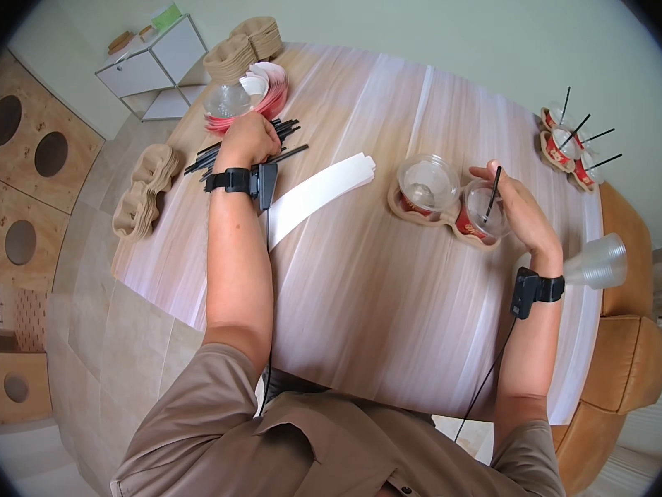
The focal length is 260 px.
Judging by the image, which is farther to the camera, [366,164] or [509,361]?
[366,164]

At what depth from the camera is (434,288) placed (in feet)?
1.325

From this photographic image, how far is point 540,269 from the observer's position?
0.255 meters

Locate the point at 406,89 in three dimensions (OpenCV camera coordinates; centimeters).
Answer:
(18.0, -38.5, 51.0)

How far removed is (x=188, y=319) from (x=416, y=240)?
0.439 m

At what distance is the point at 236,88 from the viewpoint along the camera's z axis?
0.480m

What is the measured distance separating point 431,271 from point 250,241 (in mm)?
296

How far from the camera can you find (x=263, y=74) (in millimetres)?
438

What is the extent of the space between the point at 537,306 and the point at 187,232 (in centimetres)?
61.5

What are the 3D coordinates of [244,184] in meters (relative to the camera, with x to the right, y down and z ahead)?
(-0.120, -0.091, 0.336)

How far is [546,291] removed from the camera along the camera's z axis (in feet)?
0.833

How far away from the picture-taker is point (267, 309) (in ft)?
1.167

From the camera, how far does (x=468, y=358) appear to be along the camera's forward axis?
369 millimetres

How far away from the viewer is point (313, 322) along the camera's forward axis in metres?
0.404

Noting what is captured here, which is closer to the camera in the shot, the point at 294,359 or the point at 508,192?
the point at 508,192

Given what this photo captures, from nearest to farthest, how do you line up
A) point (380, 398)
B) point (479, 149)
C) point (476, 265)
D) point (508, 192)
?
point (508, 192)
point (380, 398)
point (476, 265)
point (479, 149)

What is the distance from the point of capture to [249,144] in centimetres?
34.1

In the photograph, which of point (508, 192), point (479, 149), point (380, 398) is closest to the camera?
point (508, 192)

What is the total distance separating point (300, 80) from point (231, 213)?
42.2 cm

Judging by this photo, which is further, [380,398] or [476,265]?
[476,265]

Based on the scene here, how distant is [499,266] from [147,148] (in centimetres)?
76.7

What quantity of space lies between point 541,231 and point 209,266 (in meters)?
0.464

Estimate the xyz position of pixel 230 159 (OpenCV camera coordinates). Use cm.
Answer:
(-14.0, -12.6, 32.4)
